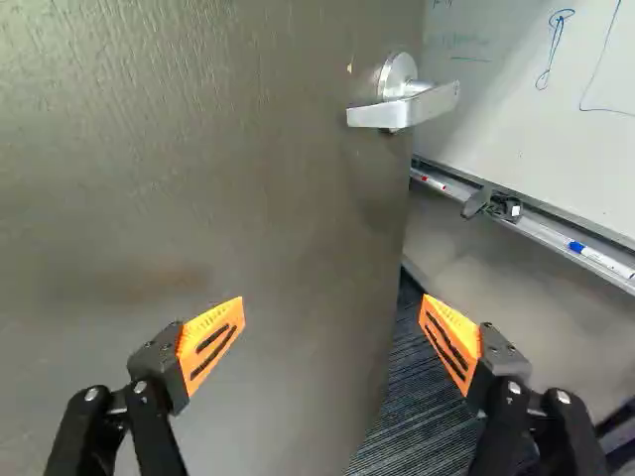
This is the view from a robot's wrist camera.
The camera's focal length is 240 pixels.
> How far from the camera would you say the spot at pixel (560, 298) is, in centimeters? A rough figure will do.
Approximately 70 cm.
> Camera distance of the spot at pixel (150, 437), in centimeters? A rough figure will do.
Approximately 8 cm.
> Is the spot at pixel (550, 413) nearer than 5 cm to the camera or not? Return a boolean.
False
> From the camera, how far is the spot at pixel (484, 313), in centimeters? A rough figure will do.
Approximately 99 cm.
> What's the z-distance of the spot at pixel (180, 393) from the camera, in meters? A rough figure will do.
Approximately 0.12 m.
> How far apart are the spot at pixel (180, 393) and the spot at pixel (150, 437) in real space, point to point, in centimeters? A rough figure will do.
Approximately 3 cm.
